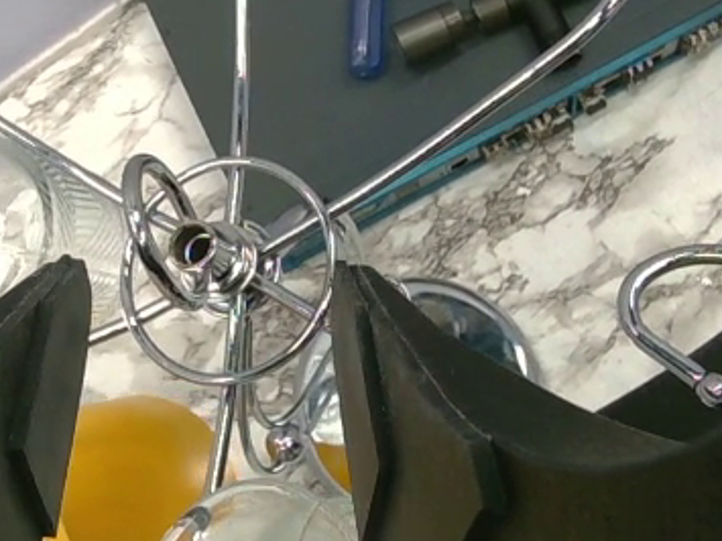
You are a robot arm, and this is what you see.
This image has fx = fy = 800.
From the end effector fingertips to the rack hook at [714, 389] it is 10 centimeters.
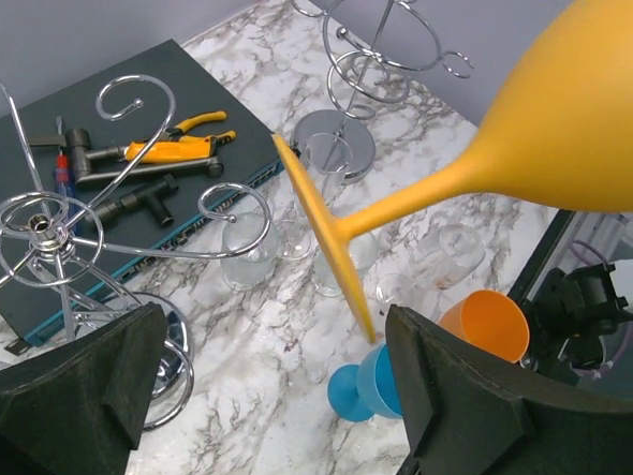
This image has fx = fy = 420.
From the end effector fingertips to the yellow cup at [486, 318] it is 41 centimeters.
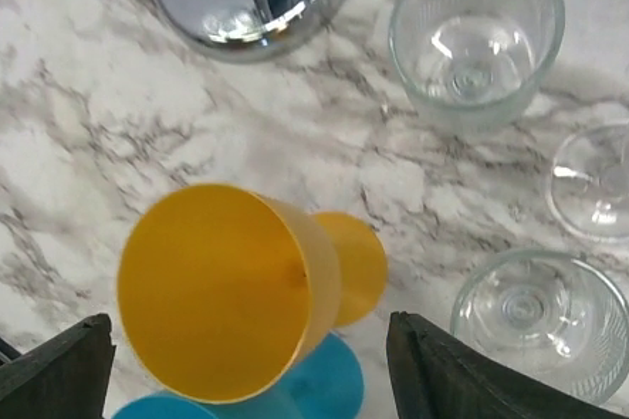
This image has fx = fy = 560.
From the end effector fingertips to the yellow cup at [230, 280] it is 11 centimeters.
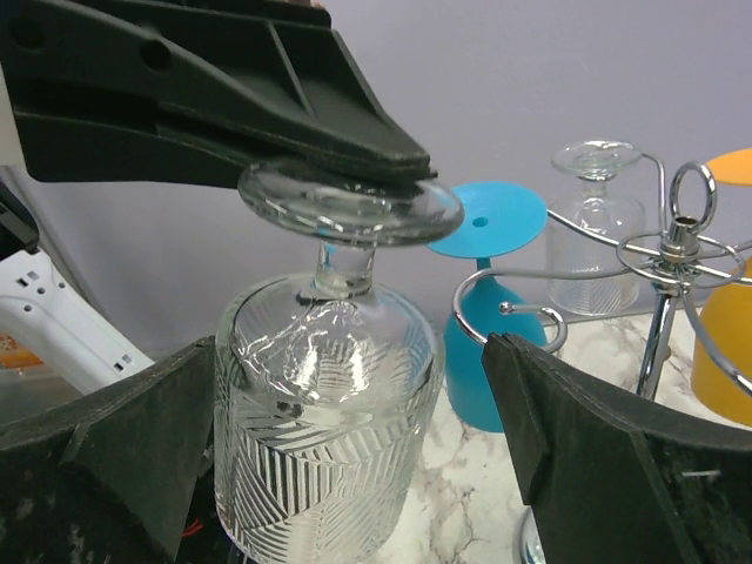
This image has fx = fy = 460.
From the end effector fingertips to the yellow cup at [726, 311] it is 27 centimeters.
